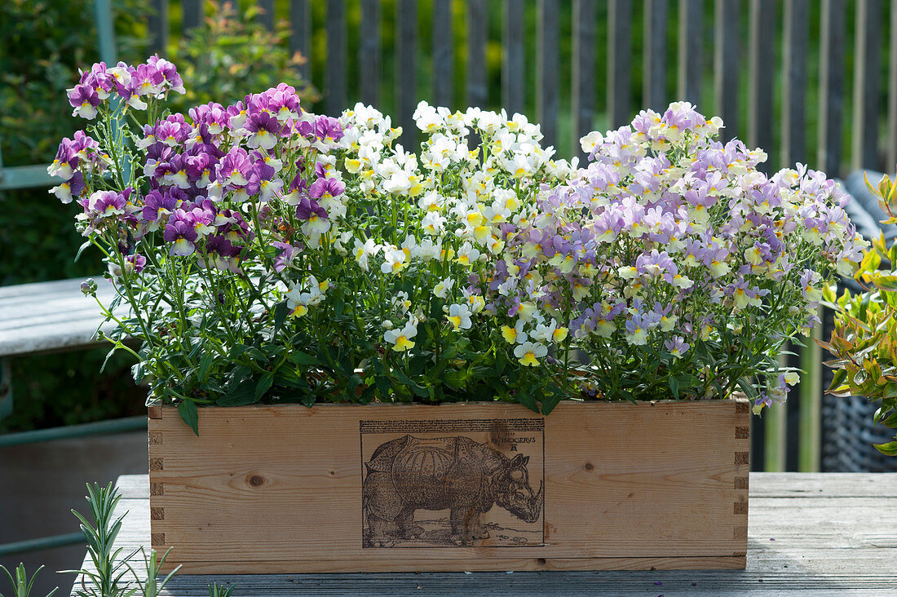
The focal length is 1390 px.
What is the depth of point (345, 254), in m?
1.116
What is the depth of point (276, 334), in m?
1.138
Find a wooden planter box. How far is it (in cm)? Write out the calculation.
Position in the image: (449, 489)
Edges: (153, 489), (745, 484)
Size in the image = √((745 − 153)² + (489 − 484)²) = 592 px
Physical size ≈ 49.0 cm
Depth = focal length × physical size ÷ size in the image = 1390 × 49.0 ÷ 592 = 115.1 cm
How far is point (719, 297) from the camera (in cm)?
112.3
